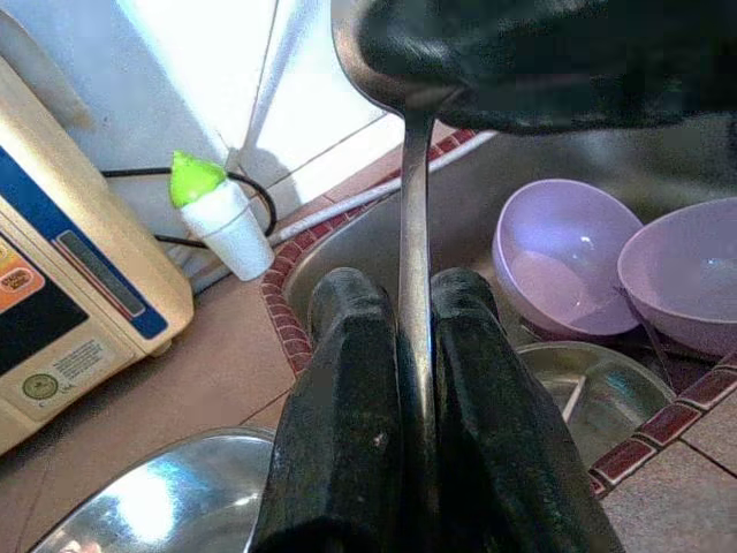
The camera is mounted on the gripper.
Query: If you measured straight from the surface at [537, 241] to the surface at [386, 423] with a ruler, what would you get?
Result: Straight line: 383 millimeters.
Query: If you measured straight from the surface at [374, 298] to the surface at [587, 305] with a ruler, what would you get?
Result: Straight line: 325 millimeters.
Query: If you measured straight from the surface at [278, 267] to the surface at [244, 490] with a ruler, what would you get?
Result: Straight line: 232 millimeters.
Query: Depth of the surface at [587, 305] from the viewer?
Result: That's 364 millimeters.
